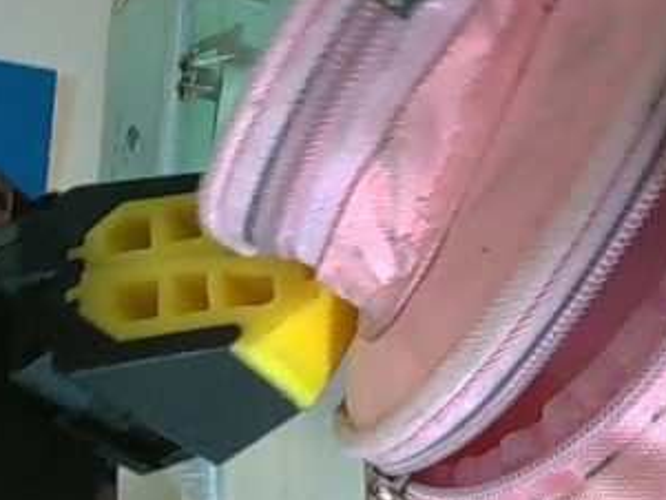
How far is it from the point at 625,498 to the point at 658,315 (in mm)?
35

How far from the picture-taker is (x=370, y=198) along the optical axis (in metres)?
0.140

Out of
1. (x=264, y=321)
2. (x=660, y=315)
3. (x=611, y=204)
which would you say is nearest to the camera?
(x=611, y=204)

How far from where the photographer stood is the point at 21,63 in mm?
756

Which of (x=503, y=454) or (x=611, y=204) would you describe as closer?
(x=611, y=204)

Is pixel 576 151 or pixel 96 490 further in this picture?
pixel 96 490

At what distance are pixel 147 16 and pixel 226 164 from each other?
0.534 metres

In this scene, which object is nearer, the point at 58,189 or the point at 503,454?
the point at 503,454

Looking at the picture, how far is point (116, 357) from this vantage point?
19.1 centimetres

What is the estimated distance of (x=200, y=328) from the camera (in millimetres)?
191

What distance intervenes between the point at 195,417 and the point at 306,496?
363 millimetres

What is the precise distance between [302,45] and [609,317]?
0.067 metres

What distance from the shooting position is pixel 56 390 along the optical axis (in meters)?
0.201

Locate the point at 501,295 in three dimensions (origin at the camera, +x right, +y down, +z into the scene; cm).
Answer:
(2.4, 0.7, 12.3)

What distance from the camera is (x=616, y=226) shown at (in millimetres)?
115

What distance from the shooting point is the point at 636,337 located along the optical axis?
14.1 cm

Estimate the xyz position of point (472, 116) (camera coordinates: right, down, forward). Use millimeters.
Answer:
(21, -21, 132)

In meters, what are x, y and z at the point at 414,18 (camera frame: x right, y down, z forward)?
(0.012, -0.034, 0.128)

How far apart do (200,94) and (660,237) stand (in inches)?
18.68

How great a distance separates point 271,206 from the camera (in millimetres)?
147

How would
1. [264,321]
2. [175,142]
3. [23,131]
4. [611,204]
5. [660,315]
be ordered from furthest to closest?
[23,131] > [175,142] > [264,321] > [660,315] > [611,204]

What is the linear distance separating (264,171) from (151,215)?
0.074m

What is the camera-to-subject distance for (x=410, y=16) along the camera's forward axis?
128 mm
